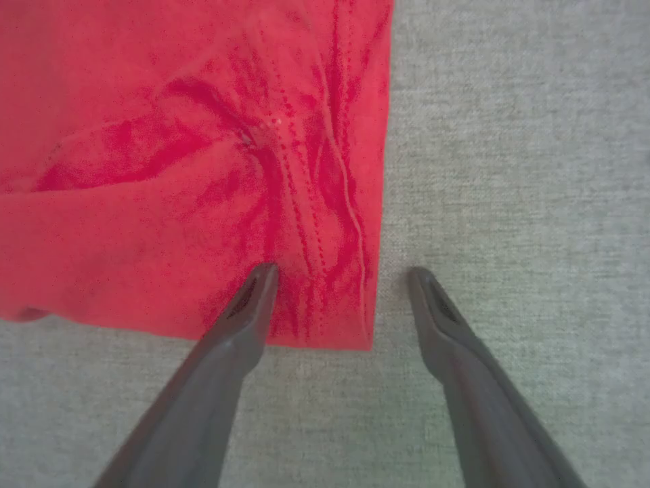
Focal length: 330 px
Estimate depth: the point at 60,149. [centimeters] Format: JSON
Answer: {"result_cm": 10.4}
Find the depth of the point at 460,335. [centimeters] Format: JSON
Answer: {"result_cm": 7.8}
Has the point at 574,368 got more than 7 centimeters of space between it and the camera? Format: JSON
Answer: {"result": true}
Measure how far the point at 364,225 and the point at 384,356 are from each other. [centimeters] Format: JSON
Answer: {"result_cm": 3.9}
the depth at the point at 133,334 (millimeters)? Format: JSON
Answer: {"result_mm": 110}
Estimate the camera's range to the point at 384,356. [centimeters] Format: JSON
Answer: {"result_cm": 9.9}
